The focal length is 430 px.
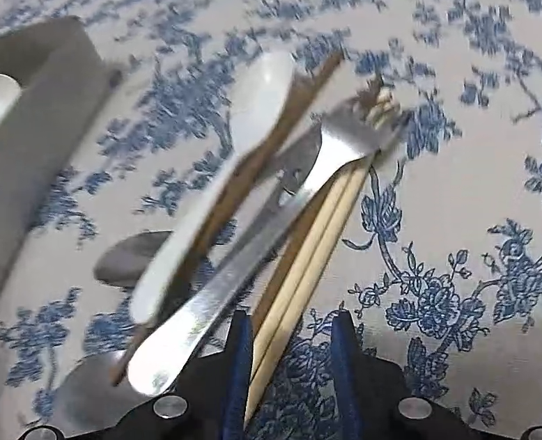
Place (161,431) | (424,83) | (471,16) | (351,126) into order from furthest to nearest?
1. (471,16)
2. (424,83)
3. (351,126)
4. (161,431)

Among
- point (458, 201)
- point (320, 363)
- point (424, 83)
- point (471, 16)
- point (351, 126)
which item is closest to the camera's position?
point (320, 363)

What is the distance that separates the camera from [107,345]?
163mm

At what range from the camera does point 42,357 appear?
165mm

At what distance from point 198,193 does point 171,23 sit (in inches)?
7.19

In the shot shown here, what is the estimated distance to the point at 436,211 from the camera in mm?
167

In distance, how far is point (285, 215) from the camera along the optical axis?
6.84 inches

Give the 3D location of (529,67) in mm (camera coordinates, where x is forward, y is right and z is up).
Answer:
(206, 150, 90)

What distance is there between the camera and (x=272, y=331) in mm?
150

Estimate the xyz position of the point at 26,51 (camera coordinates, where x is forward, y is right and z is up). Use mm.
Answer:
(266, -185, 126)

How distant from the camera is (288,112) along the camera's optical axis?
0.210 metres

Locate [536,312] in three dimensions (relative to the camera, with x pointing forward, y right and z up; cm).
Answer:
(13.5, 9.8, -3.4)

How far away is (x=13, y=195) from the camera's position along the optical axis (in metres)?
0.196

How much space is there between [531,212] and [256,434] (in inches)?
5.52

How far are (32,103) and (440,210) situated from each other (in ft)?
0.689

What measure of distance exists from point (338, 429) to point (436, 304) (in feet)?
0.187

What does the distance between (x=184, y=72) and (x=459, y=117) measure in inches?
6.59

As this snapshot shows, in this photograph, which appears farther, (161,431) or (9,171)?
(9,171)

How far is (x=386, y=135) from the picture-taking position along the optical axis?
0.188 m

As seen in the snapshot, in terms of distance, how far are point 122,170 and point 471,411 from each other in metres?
0.196

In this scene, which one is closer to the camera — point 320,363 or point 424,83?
point 320,363

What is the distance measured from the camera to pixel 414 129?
195mm
